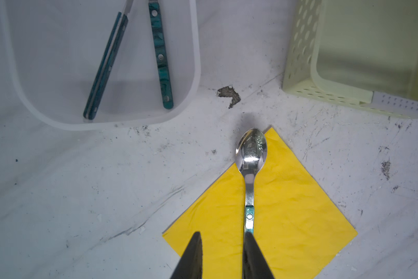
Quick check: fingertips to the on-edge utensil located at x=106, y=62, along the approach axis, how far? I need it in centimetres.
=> 15.0 centimetres
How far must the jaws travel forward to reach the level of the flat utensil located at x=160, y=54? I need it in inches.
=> 6.7 inches
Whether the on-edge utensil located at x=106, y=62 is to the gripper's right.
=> Nope
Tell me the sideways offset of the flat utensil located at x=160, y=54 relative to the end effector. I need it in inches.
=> 2.9 inches to the left
